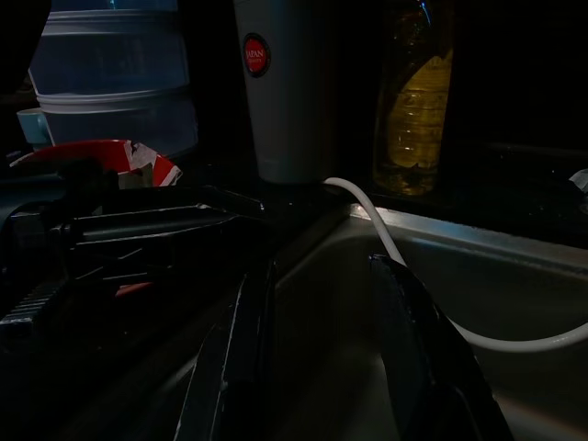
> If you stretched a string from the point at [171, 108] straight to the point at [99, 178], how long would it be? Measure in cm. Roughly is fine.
46 cm.
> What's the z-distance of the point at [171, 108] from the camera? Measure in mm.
569 mm.
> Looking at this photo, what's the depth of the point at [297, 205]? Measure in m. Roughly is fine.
0.42 m.
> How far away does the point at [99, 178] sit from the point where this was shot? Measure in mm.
145 mm.
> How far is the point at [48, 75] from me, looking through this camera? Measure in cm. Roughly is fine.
50 cm.
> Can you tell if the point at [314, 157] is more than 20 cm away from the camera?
Yes.
